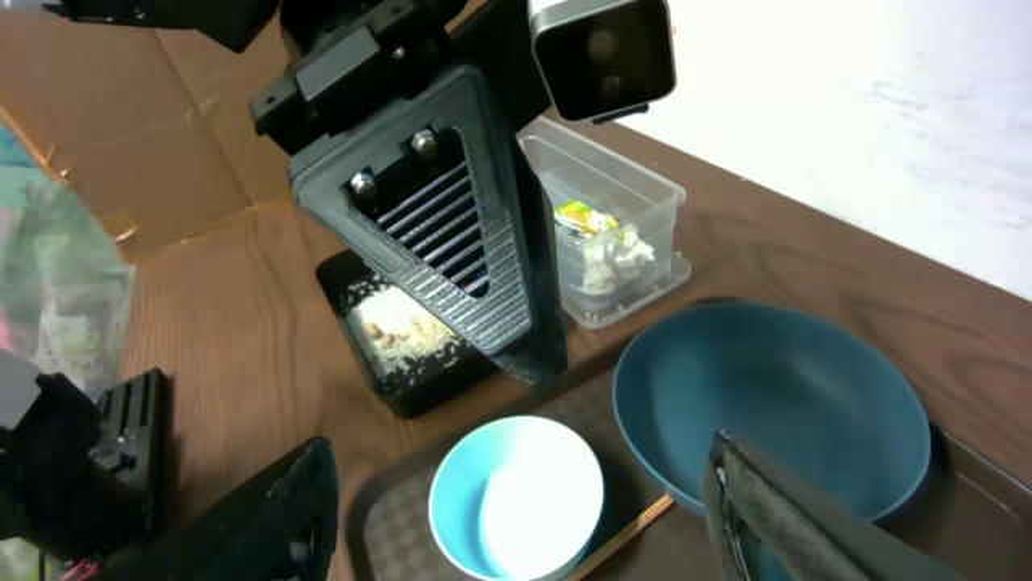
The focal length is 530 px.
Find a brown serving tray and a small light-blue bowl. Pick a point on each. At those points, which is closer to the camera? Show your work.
Brown serving tray: pixel (961, 522), depth ~ 32.9 cm
Small light-blue bowl: pixel (518, 493), depth ~ 40.0 cm
Compare the depths: 32.9 < 40.0
Answer: brown serving tray
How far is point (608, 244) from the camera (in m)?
0.491
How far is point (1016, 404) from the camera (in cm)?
38.2
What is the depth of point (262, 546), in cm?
7.3
